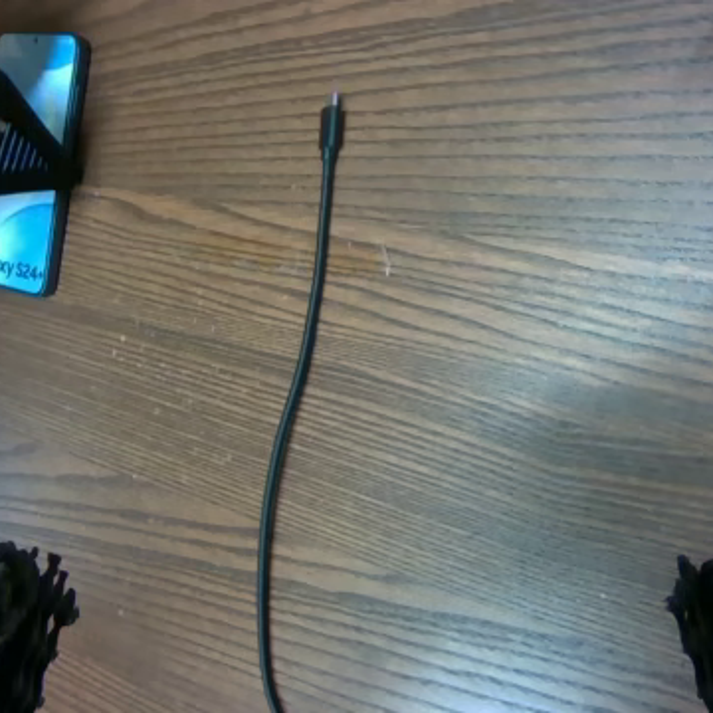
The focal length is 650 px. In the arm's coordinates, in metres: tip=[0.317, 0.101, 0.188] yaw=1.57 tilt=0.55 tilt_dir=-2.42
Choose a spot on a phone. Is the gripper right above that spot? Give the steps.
Phone: pixel (44, 60)
Going straight down, the gripper lands at: (555, 425)
Error right in the picture ~ -0.300 m
Error up in the picture ~ 0.201 m
Picture right, in the arm's axes = (cos(yaw), sin(yaw)) = (cos(1.57), sin(1.57)) = (0.001, 1.000)
Picture up, in the arm's axes = (-sin(yaw), cos(yaw)) = (-1.000, 0.001)
Move = error right * picture right + error up * picture up = -0.300 * (0.001, 1.000) + 0.201 * (-1.000, 0.001) = (-0.201, -0.300) m
New position = tip + move = (0.317, 0.101) + (-0.201, -0.300) = (0.116, -0.199) m
Distance to move = sqrt((-0.201)**2 + (-0.300)**2) = 0.361 m
Lined up (within 0.02 m)? 0.361 >= 0.02, so no
